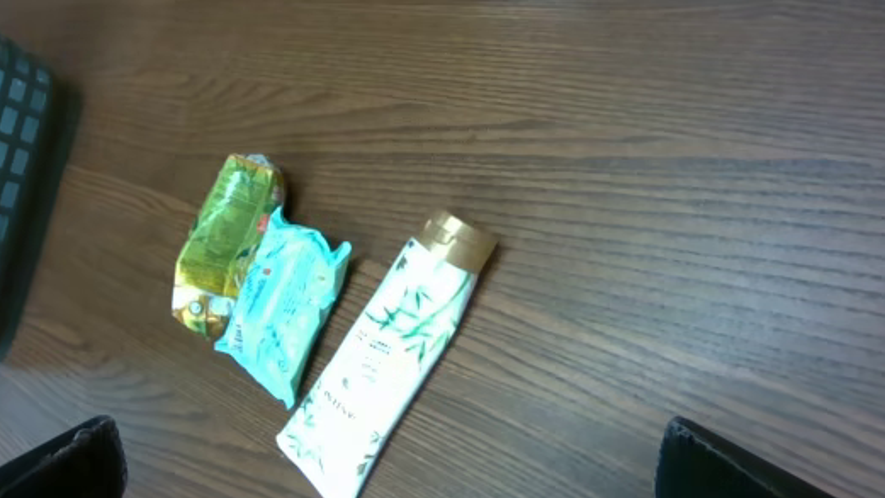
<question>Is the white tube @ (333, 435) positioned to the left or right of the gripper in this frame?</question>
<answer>left</answer>
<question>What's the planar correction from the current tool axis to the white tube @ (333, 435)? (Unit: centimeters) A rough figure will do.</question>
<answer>4 centimeters left and 19 centimeters down</answer>
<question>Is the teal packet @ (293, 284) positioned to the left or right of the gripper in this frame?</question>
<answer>left</answer>
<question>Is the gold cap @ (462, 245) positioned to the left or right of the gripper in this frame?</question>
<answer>right</answer>
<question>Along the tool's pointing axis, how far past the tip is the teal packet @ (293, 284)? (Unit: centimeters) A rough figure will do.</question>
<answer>approx. 29 centimeters</answer>
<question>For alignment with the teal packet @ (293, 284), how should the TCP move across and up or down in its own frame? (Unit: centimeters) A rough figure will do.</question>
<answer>7 centimeters left and 12 centimeters down</answer>
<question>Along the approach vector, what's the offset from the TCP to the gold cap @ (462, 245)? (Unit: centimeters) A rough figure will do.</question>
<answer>approx. 23 centimeters</answer>
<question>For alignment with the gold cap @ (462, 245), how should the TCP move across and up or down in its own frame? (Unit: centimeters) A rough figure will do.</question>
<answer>4 centimeters right and 7 centimeters down</answer>
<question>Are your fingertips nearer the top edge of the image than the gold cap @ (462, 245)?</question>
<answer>no</answer>
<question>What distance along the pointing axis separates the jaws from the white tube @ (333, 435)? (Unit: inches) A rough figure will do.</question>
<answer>approx. 8 inches</answer>
